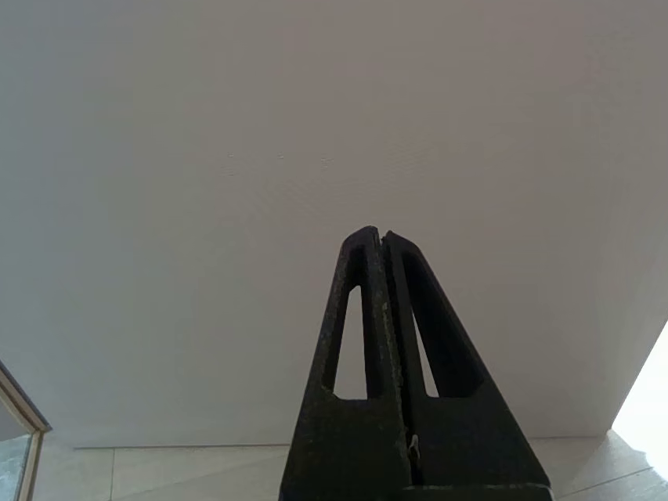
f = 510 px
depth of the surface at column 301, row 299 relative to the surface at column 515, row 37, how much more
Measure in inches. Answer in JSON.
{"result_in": 7.8}
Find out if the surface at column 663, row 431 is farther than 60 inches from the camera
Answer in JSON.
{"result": false}
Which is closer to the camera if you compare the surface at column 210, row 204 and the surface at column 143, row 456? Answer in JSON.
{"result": "surface at column 210, row 204"}
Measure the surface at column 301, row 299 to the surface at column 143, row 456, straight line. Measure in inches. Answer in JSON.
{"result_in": 18.5}
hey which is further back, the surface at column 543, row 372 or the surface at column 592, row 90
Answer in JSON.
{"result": "surface at column 543, row 372"}
